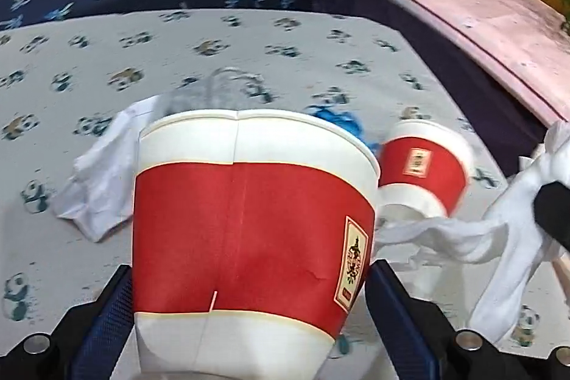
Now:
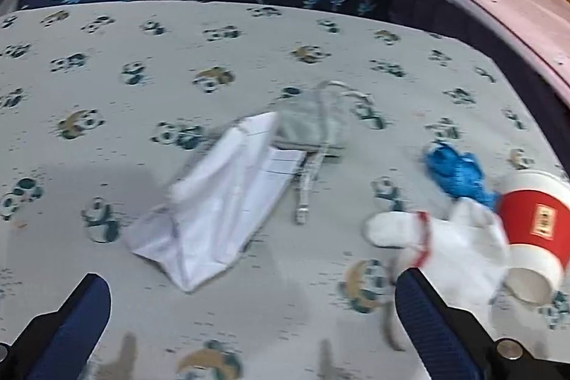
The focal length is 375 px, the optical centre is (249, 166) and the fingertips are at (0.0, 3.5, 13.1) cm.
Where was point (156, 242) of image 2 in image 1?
[75, 207]
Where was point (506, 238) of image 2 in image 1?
[381, 180]
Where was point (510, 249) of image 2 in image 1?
[384, 189]
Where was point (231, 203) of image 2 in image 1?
[125, 169]
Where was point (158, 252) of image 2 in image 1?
[75, 213]
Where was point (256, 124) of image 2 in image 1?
[142, 107]
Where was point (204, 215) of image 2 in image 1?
[106, 181]
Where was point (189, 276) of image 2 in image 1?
[96, 229]
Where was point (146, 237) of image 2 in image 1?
[67, 204]
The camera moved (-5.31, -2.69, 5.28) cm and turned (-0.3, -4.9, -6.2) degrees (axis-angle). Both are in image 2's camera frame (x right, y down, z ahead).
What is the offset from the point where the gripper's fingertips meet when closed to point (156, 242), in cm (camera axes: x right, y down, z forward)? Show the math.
In image 1: (75, 207)
Lens distortion: noticeable, but triangulation still works here
Without the rotation = (75, 207) rotated by (0.3, 4.9, 6.2) degrees = (109, 187)
Parallax in y = 187 - 242 = -55 px
Pixels from centre = 187 - 166 = 21 px
Depth = (focal length * move down - pixels from centre * move ahead) / parallax = (375 * (-2.69) - 21 * 5.28) / (-55) = (-1008.75 - 110.88) / (-55) = -1119.63 / (-55) = 20.4 cm
Right of the camera ≈ -5.3 cm
Down from the camera ≈ 4.3 cm
From the fingertips = (right, down, depth) - fingertips = (-5.3, 4.3, 20.4) - (0.0, 3.5, 13.1) = (-5.3, 0.8, 7.3) cm
Would the fingertips close on that exact spot? no
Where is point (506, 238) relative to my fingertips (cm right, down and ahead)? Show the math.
In image 1: (381, 180)
Lens distortion: too large to triangulate
Estimated depth ≈ 20.4 cm
Right of the camera ≈ 17.1 cm
Down from the camera ≈ 4.8 cm
From the fingertips = (right, down, depth) - fingertips = (17.1, 4.8, 20.4) - (0.0, 3.5, 13.1) = (17.1, 1.3, 7.3) cm
Would the fingertips close on that exact spot? no
